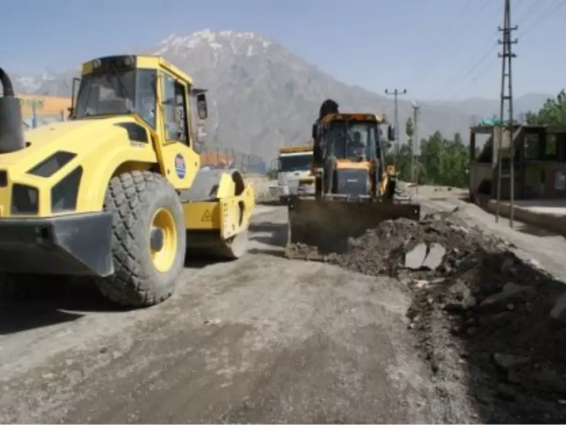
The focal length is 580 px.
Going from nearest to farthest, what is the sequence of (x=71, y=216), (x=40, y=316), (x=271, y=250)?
1. (x=71, y=216)
2. (x=40, y=316)
3. (x=271, y=250)

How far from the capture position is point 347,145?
40.9ft

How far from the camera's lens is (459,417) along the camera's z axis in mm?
3996

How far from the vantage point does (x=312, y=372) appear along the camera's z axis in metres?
4.75

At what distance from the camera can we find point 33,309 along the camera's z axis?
653 cm

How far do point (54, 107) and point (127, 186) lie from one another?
33495mm

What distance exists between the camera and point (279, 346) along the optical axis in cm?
541

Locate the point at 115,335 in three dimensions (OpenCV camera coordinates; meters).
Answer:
(-1.63, 1.20, 5.60)

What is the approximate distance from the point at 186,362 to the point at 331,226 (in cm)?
631

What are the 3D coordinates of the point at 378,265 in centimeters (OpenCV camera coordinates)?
(151, 84, 918)

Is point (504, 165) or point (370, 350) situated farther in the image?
point (504, 165)

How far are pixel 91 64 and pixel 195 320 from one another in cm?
373

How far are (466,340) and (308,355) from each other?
1.63 m

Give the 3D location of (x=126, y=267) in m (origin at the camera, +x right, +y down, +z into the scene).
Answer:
(-1.65, 0.58, 6.03)

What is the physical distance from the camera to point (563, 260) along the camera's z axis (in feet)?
36.4

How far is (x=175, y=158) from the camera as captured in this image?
770 cm

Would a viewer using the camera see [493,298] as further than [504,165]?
No

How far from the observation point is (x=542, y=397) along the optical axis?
4.27 metres

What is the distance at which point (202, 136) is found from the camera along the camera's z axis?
29.3ft

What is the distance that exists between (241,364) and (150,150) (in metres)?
3.20

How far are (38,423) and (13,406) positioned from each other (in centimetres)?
37

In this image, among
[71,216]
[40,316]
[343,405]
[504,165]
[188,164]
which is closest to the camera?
[343,405]

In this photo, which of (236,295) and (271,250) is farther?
(271,250)
